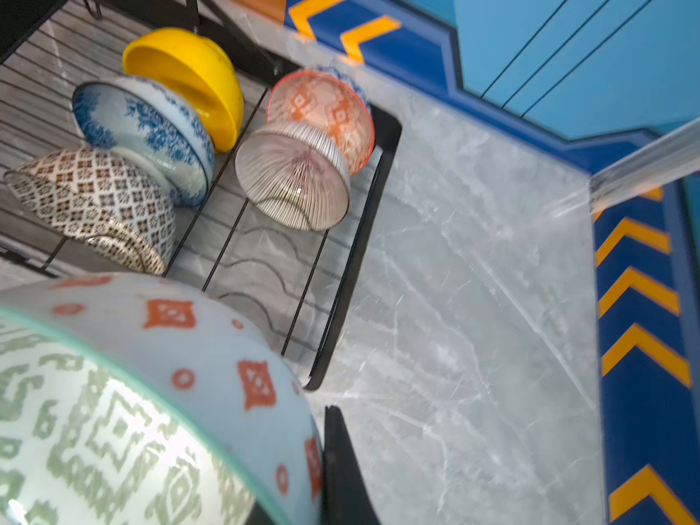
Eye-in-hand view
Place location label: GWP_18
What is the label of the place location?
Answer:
The place location label is GWP_18.
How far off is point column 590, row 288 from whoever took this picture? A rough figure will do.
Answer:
18 inches
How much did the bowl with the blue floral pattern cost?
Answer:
Can't tell from the photo.
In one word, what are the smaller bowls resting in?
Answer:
Rack
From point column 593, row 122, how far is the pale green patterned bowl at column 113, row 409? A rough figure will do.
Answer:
25 inches
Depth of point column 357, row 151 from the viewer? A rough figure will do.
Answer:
13 inches
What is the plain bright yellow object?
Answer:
It is a yellow bowl.
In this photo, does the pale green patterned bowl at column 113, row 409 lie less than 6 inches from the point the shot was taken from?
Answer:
yes
